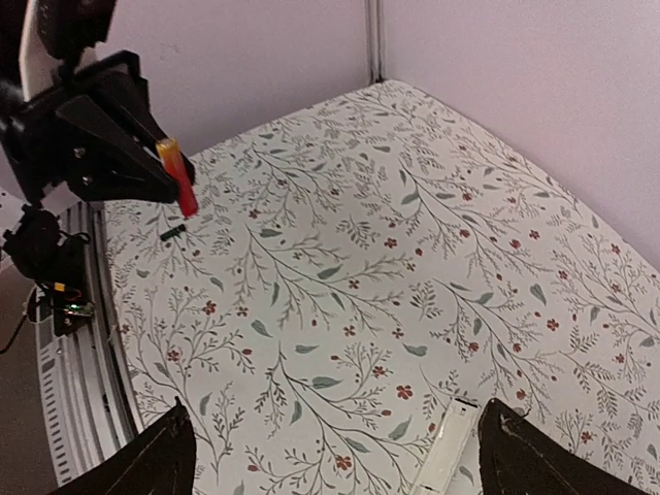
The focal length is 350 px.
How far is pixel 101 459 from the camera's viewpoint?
29.8 centimetres

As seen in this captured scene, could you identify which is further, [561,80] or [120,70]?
[561,80]

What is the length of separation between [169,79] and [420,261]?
54.5 centimetres

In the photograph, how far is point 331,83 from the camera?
768 mm

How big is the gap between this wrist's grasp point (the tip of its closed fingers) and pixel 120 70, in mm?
219

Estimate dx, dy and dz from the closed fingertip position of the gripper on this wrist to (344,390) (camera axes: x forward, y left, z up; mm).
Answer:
(252, -13, -99)

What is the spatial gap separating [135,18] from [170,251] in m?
0.410

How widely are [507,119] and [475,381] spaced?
46.5 centimetres

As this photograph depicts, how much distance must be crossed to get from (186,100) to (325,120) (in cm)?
28.0

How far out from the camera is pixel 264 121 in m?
0.740

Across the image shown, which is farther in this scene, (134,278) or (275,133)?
(275,133)

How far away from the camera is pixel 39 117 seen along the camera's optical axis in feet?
0.410

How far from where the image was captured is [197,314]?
0.418 m

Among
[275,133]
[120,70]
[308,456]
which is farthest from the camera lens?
[275,133]

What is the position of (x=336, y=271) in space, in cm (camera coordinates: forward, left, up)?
(44.1, -0.6, -3.3)

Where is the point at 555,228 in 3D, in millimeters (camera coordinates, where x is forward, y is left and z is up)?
(450, -332, 25)

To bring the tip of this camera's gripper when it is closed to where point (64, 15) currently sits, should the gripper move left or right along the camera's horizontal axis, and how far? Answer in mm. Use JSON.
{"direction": "left", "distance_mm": 118}

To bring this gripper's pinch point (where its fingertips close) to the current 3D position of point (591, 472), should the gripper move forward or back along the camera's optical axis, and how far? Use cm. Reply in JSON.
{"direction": "back", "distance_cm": 4.5}

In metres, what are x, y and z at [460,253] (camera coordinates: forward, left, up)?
(0.440, -0.168, -0.010)

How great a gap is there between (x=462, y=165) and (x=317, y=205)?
0.826 ft

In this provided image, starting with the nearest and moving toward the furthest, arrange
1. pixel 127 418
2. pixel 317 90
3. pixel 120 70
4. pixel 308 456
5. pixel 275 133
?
pixel 120 70 → pixel 308 456 → pixel 127 418 → pixel 275 133 → pixel 317 90

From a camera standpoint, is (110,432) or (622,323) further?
(622,323)

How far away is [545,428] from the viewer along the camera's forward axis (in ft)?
0.946

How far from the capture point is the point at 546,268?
0.410m

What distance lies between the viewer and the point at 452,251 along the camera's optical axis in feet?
1.452

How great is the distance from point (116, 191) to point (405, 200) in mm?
410

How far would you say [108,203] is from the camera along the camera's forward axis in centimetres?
58.0
